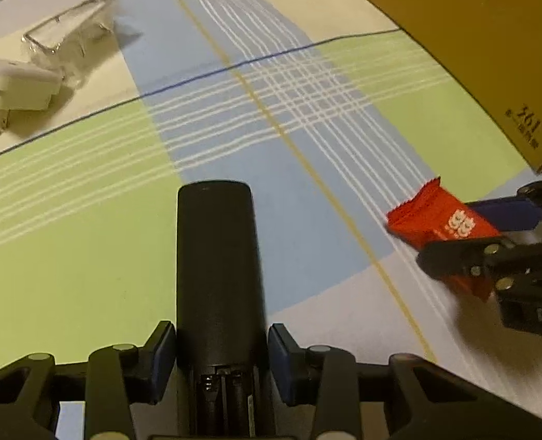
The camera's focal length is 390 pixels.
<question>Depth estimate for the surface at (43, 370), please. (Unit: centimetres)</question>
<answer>7.7 cm</answer>
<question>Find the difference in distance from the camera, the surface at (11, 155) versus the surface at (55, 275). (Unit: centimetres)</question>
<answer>3.6 cm</answer>
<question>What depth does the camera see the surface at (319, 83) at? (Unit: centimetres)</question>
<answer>26.7 cm</answer>
